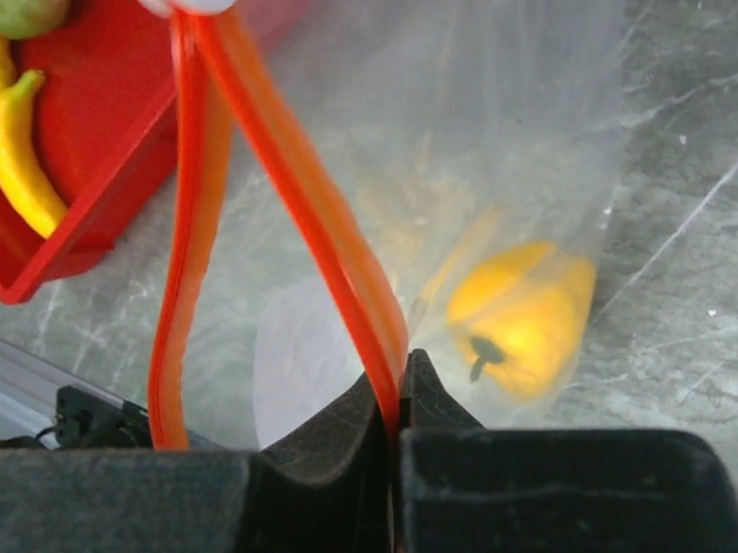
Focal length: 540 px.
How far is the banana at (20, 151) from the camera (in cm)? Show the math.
Physical size ≈ 13.1 cm
Endpoints: (9, 86), (34, 230)
Size in the image = √((34 - 9)² + (230 - 86)²) = 146 px
Distance = focal length × physical size / size in the image = 540 × 13.1 / 146 = 48.5 cm
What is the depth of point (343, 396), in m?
0.107
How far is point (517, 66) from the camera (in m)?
0.347
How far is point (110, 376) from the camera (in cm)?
53.4
